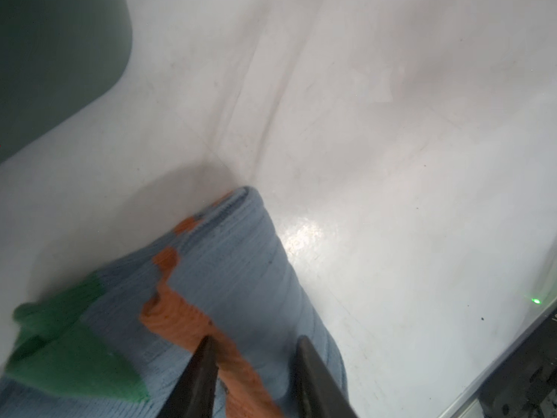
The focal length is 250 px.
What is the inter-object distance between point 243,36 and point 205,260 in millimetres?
87

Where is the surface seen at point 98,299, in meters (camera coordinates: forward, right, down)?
(0.091, -0.069, 0.033)

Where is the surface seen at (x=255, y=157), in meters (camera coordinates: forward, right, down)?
(0.115, -0.011, -0.022)

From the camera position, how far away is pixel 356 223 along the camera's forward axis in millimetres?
141

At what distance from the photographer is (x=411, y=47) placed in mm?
135

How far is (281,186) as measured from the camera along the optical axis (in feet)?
0.400

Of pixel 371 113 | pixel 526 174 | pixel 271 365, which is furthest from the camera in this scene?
pixel 526 174

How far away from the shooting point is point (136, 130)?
96 mm

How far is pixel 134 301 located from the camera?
0.310 feet

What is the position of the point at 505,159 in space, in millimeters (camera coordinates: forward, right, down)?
(173, 142, -29)

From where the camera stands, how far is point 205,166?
0.108m

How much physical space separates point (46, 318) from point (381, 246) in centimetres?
15.9

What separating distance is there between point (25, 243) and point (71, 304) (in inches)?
1.11

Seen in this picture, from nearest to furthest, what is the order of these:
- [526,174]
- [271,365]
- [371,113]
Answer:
[271,365], [371,113], [526,174]

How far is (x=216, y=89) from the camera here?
0.343 feet

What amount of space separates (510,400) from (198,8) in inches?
12.23

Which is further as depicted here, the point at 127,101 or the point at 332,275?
the point at 332,275

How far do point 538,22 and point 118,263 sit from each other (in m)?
0.262

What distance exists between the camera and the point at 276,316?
0.296 ft

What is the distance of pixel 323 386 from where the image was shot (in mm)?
71

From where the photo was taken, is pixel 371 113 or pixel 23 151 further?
pixel 371 113

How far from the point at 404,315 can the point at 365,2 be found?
0.533 feet

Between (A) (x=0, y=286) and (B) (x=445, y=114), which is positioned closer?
(A) (x=0, y=286)
